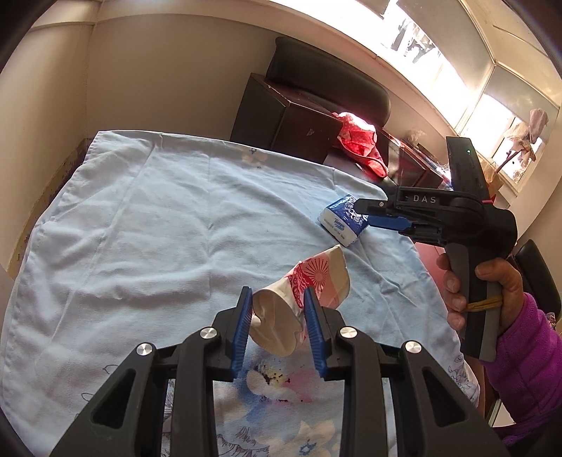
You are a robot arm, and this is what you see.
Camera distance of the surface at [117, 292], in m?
0.126 m
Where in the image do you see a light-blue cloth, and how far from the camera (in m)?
[148, 224], 0.179 m
